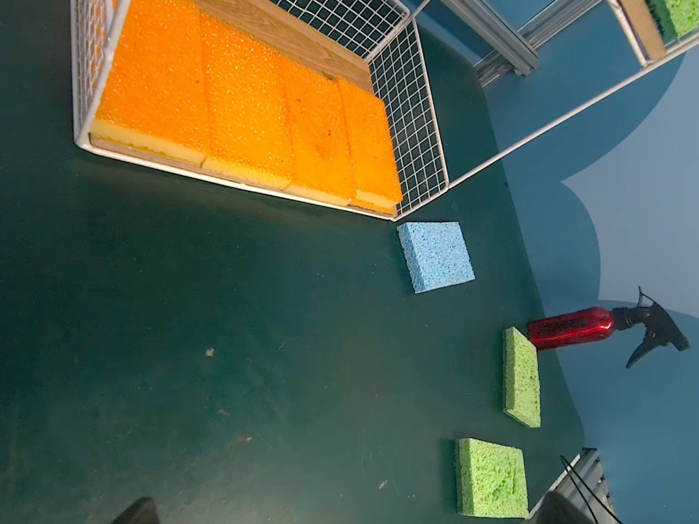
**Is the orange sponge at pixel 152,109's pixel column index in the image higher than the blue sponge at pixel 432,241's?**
No.

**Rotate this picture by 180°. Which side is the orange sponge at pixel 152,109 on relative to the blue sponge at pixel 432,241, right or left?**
Right.

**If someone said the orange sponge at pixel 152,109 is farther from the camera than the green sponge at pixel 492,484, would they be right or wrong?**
Wrong.

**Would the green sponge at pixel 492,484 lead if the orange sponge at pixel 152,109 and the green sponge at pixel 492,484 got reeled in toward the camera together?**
No.

